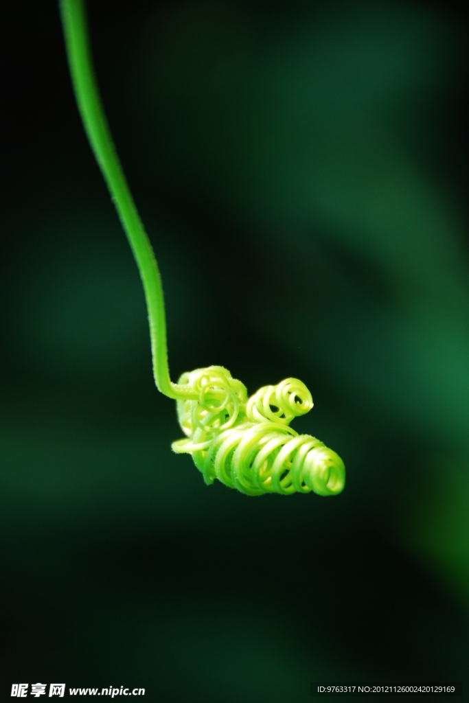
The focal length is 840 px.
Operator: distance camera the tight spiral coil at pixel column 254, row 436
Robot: 11.7 cm
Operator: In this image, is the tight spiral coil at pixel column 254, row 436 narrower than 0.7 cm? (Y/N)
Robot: N
